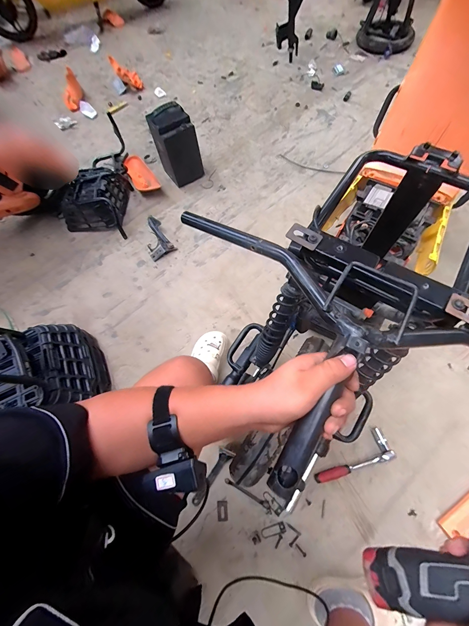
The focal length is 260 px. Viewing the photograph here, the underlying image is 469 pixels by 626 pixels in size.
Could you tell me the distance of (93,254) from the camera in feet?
3.791

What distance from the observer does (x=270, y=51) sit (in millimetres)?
1940

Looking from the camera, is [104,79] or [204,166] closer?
[204,166]

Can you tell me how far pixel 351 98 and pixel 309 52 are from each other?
63.2 centimetres

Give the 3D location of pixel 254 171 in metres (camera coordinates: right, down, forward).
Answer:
(0.105, -0.735, 1.367)

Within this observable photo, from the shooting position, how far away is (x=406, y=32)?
1.797 metres

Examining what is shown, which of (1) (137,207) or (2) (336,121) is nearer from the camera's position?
(1) (137,207)

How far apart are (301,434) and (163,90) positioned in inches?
92.85

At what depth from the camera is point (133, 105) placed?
1.692 metres

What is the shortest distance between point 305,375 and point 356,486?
2.311ft

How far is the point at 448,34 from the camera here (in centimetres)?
64.6

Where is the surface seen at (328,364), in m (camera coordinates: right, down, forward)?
(0.096, 0.053, 0.271)

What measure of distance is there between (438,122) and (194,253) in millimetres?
890

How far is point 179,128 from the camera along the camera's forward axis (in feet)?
3.813

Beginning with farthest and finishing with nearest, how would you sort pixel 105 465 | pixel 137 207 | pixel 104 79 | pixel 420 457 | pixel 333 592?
pixel 104 79
pixel 137 207
pixel 420 457
pixel 333 592
pixel 105 465

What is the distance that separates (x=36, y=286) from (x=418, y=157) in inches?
50.49

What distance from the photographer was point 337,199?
412mm

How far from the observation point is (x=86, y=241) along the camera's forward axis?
3.820ft

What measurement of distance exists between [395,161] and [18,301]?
1.308 metres

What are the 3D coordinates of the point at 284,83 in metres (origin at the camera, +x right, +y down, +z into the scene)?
(0.339, -1.553, 1.784)

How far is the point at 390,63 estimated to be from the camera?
5.824 feet

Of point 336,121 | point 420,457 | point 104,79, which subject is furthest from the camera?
point 104,79

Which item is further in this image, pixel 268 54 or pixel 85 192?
pixel 268 54
